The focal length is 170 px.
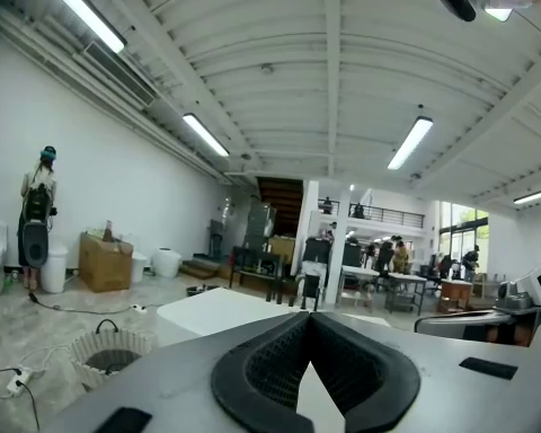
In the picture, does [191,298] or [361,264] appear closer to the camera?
[191,298]

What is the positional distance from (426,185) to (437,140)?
1.686 m

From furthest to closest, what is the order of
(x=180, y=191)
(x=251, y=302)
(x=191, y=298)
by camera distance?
1. (x=180, y=191)
2. (x=251, y=302)
3. (x=191, y=298)

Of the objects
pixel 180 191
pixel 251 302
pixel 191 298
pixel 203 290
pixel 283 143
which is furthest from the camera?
pixel 180 191

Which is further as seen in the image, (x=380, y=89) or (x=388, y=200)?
(x=388, y=200)

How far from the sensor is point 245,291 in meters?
3.316

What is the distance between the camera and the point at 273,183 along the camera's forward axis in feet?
15.617

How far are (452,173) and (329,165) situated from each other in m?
2.568

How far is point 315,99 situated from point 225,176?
11.383 feet

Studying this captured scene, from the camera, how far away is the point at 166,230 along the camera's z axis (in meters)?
3.739

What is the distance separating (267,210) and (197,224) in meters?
2.030

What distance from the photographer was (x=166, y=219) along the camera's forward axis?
3.714m

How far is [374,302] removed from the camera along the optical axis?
3.189 metres

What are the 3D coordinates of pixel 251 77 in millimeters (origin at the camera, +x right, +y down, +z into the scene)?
(-297, -1712, 1853)

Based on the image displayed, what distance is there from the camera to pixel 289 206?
201.57 inches

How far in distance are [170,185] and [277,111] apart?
2.826 m

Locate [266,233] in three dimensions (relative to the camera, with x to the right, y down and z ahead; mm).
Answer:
(-103, 433, 4272)

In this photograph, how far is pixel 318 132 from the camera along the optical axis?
262.8 centimetres

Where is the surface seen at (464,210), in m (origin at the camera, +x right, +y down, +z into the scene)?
(7.391, -0.433, 4.029)

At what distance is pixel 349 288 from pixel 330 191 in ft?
10.062

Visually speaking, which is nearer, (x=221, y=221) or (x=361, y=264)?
(x=361, y=264)

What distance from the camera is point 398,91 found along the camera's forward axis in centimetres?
138.0

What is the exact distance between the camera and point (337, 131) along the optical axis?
245.4 cm
